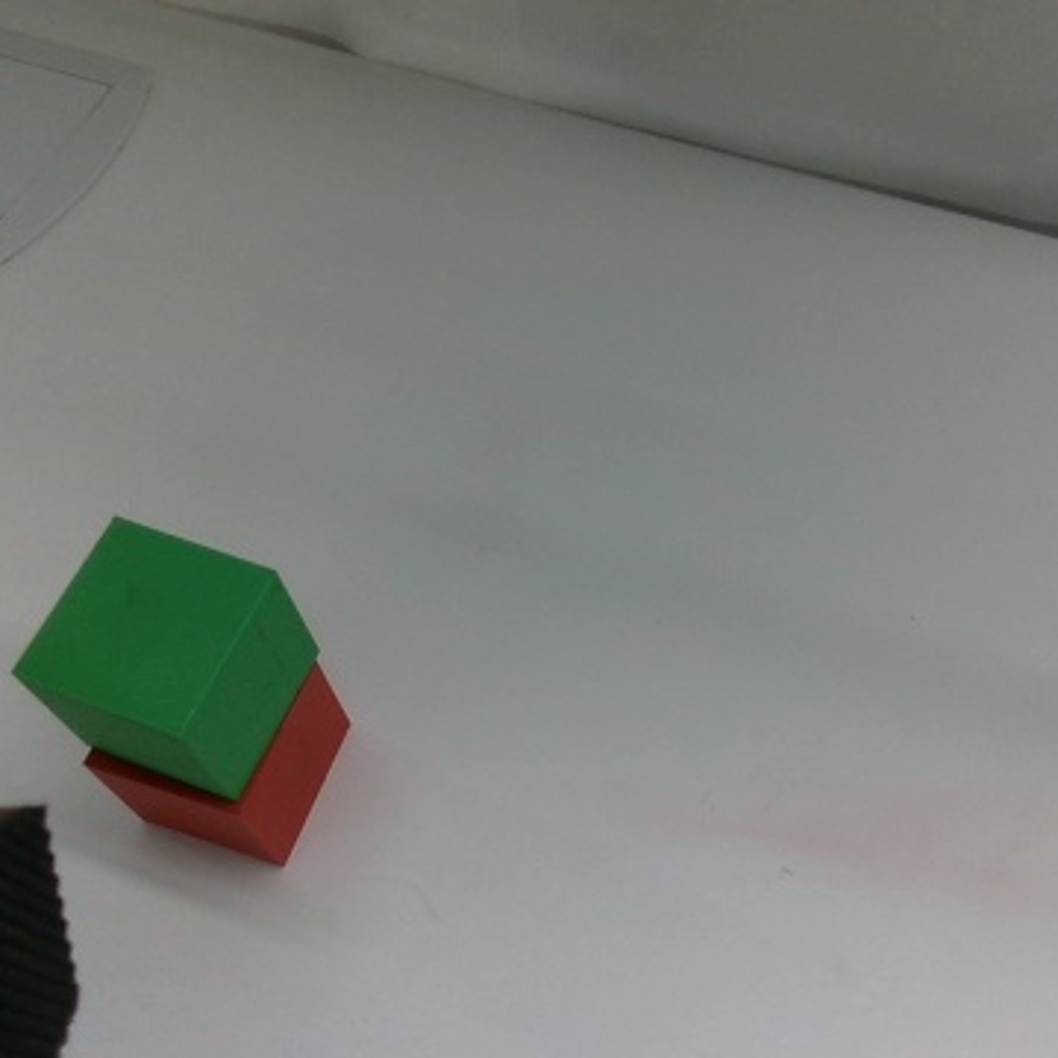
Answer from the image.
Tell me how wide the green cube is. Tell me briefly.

The green cube: about 6.8 cm.

